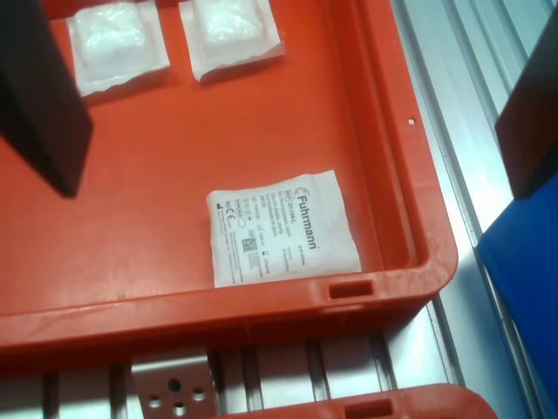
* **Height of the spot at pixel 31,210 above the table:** 0.0 cm
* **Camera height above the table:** 33.2 cm
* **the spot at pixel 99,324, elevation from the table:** 7.7 cm
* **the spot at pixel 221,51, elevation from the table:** 2.1 cm
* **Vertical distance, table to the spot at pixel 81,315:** 7.7 cm
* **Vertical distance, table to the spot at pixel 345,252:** 3.0 cm
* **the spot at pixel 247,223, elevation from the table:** 3.0 cm
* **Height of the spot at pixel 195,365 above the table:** 3.5 cm
